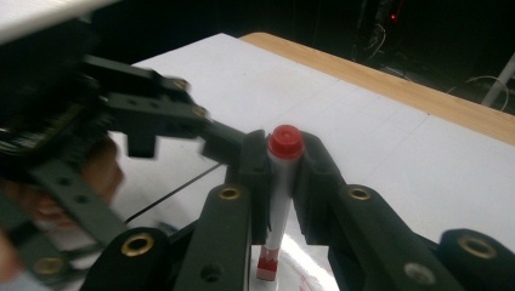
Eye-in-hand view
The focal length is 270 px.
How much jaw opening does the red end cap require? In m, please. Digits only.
0.011
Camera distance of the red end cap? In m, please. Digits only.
0.083
